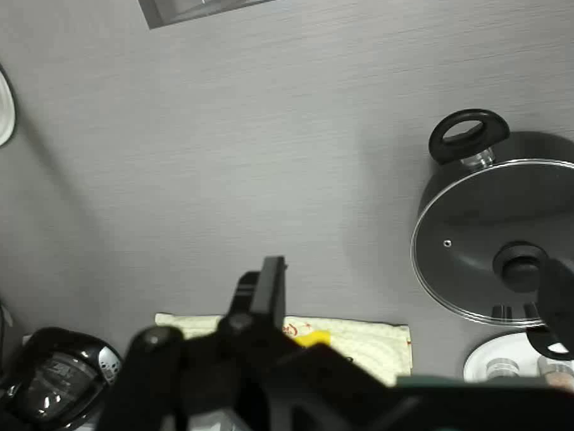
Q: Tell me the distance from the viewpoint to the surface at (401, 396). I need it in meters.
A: 0.083 m
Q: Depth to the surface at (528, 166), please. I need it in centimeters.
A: 48.4 cm
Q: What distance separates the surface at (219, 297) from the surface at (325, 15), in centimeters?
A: 56.4 cm
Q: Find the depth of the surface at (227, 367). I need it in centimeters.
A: 11.2 cm
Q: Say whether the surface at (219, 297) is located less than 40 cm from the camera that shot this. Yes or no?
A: no
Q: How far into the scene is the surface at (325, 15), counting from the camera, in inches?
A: 22.2 in
